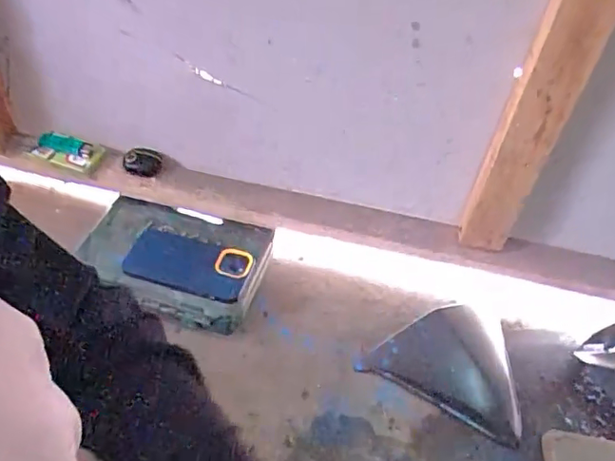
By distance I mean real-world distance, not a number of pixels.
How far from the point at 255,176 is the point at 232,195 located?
66mm

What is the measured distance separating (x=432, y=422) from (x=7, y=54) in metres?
0.735

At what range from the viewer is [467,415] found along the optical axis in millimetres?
687

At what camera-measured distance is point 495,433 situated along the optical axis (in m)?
0.683

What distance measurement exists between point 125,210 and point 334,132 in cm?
36.0

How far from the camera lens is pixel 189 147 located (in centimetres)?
86.2

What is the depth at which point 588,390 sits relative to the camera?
74.0cm

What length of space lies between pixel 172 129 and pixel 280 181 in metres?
0.185

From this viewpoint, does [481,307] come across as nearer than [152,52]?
No

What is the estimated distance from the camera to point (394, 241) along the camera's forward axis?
757mm

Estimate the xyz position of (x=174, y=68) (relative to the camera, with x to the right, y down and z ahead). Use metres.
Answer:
(-0.179, -0.217, 0.747)

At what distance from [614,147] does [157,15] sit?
0.600 m

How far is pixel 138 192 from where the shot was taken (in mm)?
819

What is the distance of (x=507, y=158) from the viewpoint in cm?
66.5

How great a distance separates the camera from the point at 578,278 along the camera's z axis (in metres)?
0.750

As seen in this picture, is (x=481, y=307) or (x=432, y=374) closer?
(x=432, y=374)

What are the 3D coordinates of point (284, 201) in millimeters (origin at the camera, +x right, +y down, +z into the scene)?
(-33, -42, 797)

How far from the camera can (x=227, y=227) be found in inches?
32.07

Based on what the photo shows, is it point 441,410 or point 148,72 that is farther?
point 148,72

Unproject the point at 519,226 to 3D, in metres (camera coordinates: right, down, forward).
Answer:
(0.320, -0.005, 0.827)

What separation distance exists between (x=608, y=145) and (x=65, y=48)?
750mm
